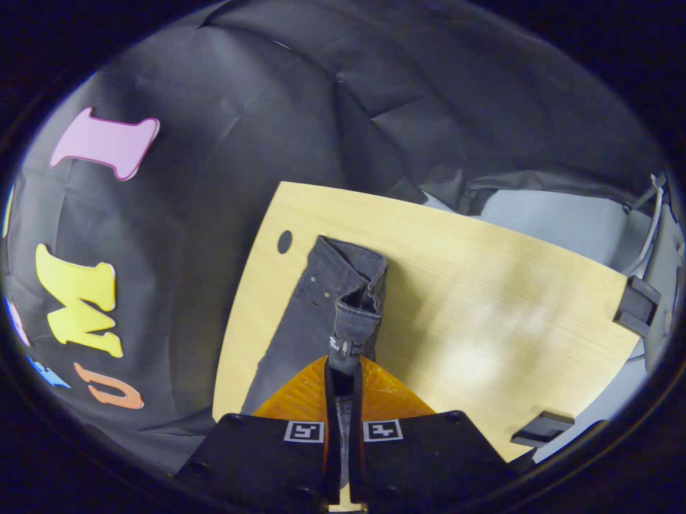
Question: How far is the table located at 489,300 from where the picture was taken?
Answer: 8.2 in or so.

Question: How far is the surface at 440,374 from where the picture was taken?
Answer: 8.7 in or so.

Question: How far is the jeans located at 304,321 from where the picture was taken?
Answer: 14.8 in or so.

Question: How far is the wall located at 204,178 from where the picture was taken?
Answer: 17.0 in or so.

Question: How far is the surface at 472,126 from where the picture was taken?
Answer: 22.1 in or so.

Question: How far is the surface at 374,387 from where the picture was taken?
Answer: 3.8 in or so.

